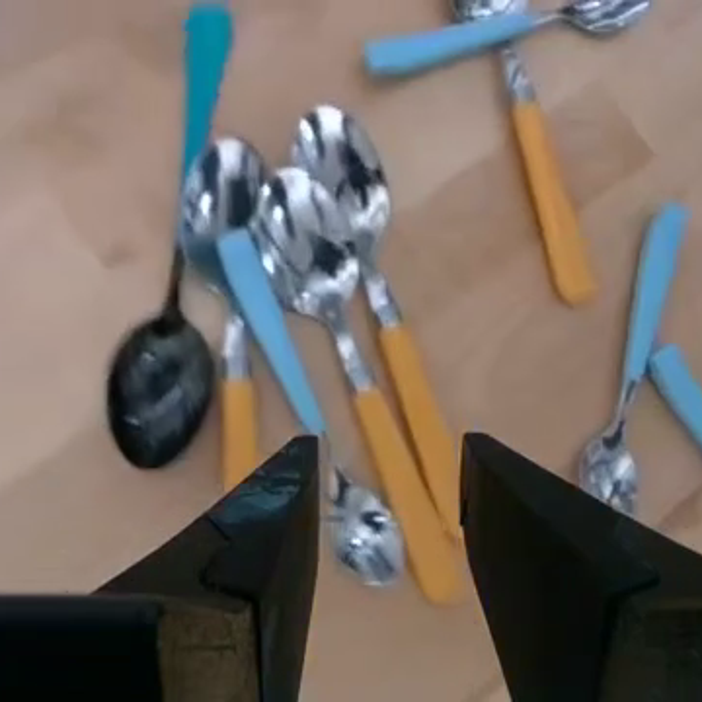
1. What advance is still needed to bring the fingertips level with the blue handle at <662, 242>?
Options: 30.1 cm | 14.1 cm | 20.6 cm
20.6 cm
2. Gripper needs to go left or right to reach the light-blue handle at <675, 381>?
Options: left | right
right
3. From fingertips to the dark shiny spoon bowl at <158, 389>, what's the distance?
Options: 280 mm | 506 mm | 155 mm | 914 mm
155 mm
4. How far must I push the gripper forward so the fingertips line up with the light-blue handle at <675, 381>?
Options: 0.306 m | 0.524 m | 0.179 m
0.179 m
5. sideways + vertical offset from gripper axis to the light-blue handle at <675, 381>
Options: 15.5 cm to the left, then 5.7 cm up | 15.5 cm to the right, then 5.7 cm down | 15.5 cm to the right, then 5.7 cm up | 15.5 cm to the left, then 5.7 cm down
15.5 cm to the right, then 5.7 cm down
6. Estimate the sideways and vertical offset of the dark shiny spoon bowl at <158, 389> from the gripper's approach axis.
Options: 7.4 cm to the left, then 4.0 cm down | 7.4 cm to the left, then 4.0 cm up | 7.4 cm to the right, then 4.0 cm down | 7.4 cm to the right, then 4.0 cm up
7.4 cm to the left, then 4.0 cm down
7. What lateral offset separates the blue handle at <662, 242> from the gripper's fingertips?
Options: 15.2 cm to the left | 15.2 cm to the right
15.2 cm to the right
